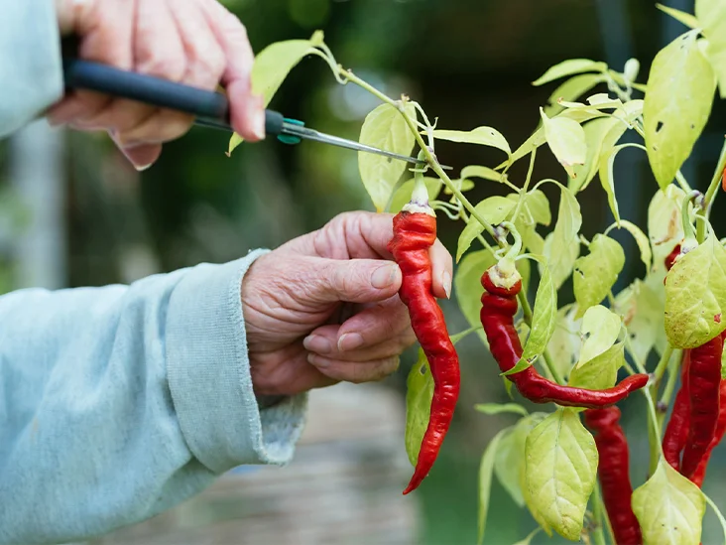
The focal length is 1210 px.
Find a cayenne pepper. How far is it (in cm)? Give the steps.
Location: (426, 319)
Edge pixels: (418, 176), (418, 485)
Apparent span = 485 - 176 = 309 px
Real span ~ 14.3 cm
Distance = focal length * real span / apparent span = 1210 * 14.3 / 309 = 56.0 cm
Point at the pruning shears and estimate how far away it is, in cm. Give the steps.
Location: (196, 103)
Edge pixels: (65, 68), (423, 163)
Apparent span = sqrt((423 - 65)**2 + (163 - 68)**2) = 370 px
Real span ~ 16.1 cm
Distance = focal length * real span / apparent span = 1210 * 16.1 / 370 = 52.7 cm
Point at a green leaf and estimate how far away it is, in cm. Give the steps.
Location: (676, 105)
Edge pixels: (661, 187), (690, 32)
Apparent span = sqrt((690 - 661)**2 + (187 - 32)**2) = 158 px
Real span ~ 6.1 cm
Distance = focal length * real span / apparent span = 1210 * 6.1 / 158 = 46.7 cm
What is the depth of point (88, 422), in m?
0.678
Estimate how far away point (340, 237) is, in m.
0.673
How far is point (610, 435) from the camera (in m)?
0.598
